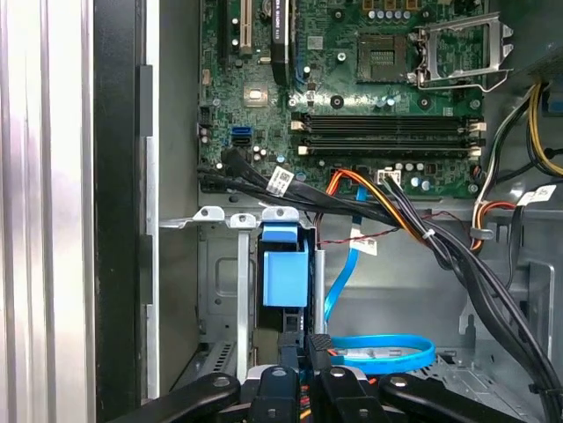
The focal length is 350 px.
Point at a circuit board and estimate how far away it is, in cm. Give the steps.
Location: (350, 41)
Endpoints: (201, 93), (481, 100)
Size in pixels = √((481 - 201)² + (100 - 93)²) = 280 px
Actual size ≈ 24.1 cm
Depth = focal length × actual size / size in pixels = 350 × 24.1 / 280 = 30.1 cm
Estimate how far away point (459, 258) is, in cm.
23.9
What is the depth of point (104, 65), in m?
0.150
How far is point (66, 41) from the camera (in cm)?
33.0
